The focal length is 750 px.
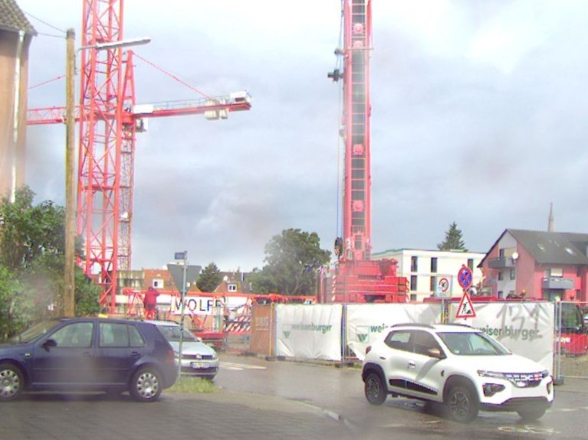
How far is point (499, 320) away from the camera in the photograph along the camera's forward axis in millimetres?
20872

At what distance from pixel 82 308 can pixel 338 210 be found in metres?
19.5

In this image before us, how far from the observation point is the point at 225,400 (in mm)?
12830

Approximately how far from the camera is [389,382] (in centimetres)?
1391

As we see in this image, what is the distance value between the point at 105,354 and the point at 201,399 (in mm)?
1798

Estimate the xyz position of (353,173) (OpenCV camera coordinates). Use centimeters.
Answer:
(258, -196, 3540)

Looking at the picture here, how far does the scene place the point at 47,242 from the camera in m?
19.0

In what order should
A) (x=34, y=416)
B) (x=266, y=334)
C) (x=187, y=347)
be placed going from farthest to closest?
(x=266, y=334) → (x=187, y=347) → (x=34, y=416)

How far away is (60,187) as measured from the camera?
16.4 m

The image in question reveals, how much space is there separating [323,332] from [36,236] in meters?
10.1

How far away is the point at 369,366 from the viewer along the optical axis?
14.4 meters

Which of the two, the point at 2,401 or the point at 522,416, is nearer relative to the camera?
the point at 2,401

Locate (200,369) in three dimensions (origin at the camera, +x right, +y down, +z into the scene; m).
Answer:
(-2.31, 3.53, 18.20)

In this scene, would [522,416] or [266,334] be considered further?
[266,334]

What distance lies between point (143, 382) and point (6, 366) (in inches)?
96.3

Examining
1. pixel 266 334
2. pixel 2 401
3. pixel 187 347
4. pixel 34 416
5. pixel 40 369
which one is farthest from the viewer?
pixel 266 334

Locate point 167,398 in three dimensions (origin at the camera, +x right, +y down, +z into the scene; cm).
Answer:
(-218, 296, 1268)

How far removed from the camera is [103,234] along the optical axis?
49.0 meters

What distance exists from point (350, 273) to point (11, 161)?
14036mm

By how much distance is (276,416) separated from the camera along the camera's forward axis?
1130 centimetres

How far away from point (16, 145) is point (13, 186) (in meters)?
2.46

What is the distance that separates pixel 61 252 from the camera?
19.2 meters

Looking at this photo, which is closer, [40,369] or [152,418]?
[152,418]
